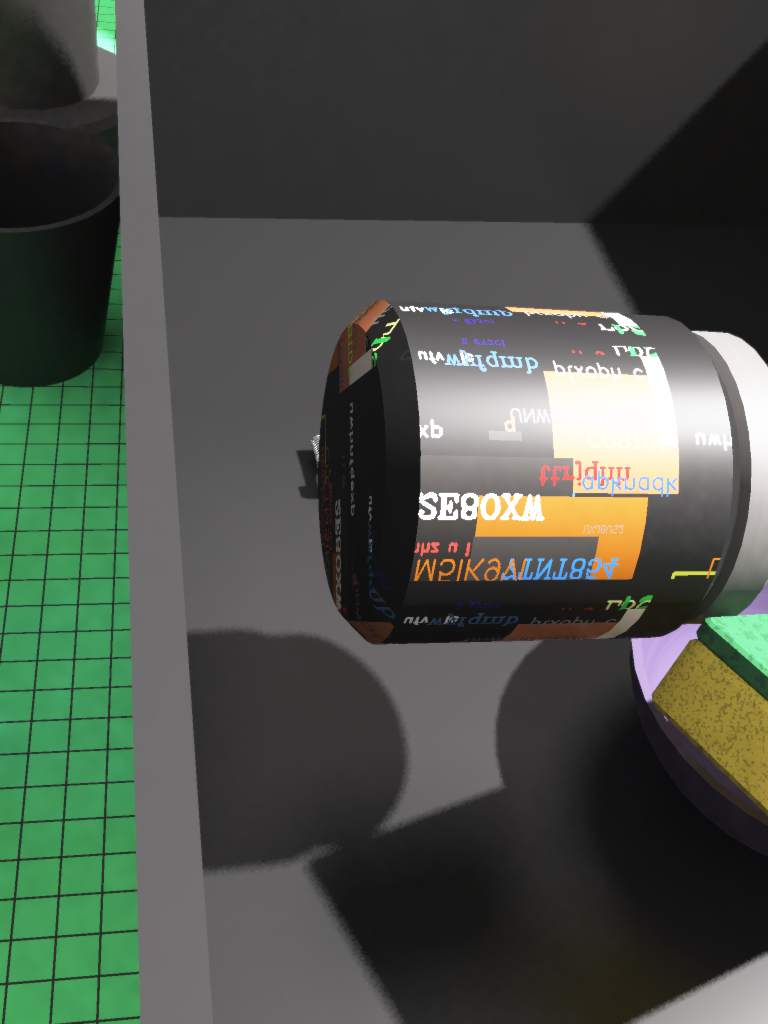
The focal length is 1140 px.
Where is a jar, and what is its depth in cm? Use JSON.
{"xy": [540, 474], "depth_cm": 24.8}
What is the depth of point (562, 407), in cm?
25.2
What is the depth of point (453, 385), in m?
0.247
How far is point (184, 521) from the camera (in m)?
0.440
